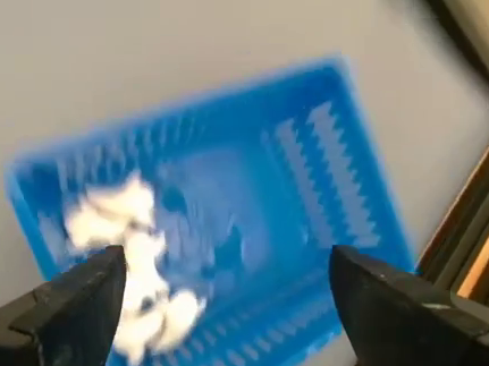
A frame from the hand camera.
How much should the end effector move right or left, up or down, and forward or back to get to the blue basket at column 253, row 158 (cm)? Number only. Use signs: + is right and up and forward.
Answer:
(2.4, 0.4, 11.6)
